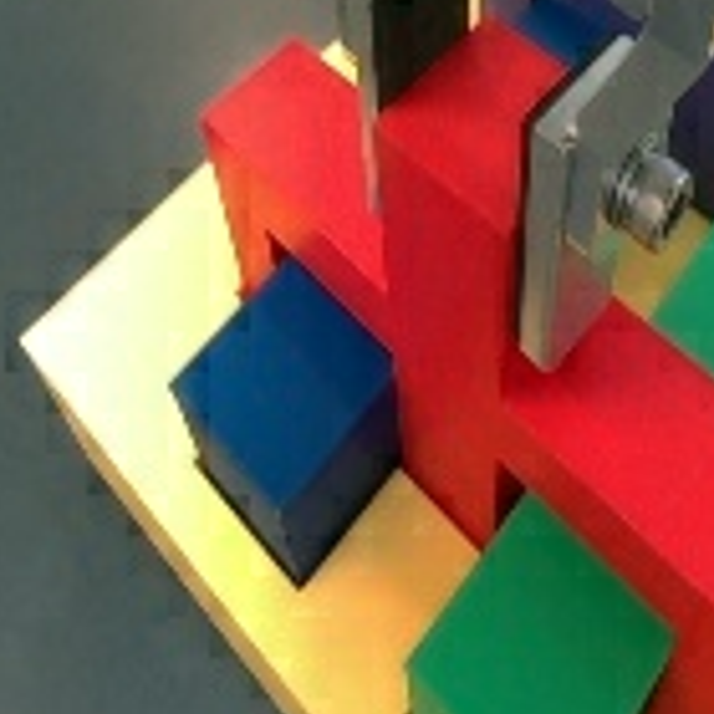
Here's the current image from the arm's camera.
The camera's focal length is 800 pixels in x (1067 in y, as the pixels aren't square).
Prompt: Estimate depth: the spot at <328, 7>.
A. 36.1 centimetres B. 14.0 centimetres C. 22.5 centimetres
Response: A. 36.1 centimetres

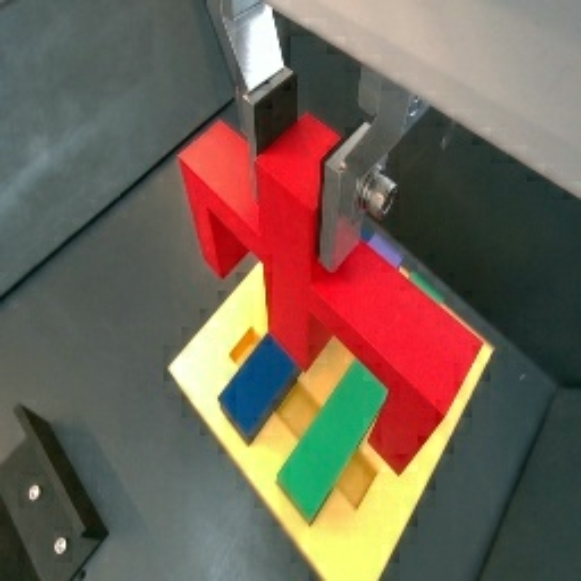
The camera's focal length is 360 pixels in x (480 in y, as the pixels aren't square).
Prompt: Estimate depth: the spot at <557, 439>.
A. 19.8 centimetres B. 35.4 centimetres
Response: B. 35.4 centimetres

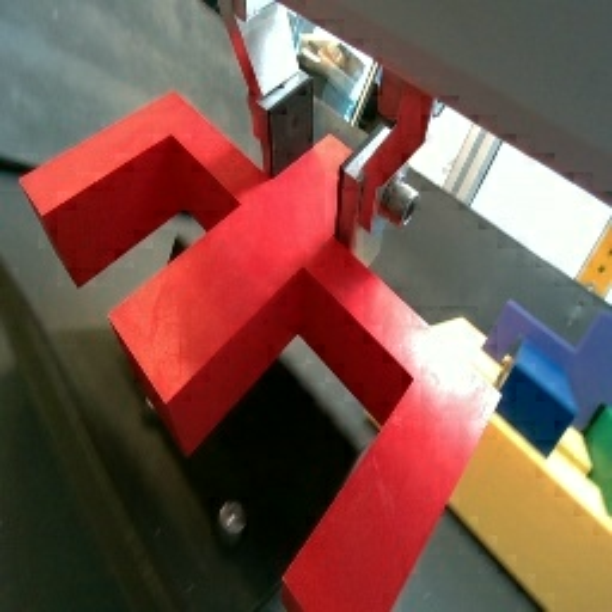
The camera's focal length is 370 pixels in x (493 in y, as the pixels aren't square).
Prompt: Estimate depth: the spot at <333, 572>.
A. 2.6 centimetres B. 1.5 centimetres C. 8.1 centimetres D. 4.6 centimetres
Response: C. 8.1 centimetres

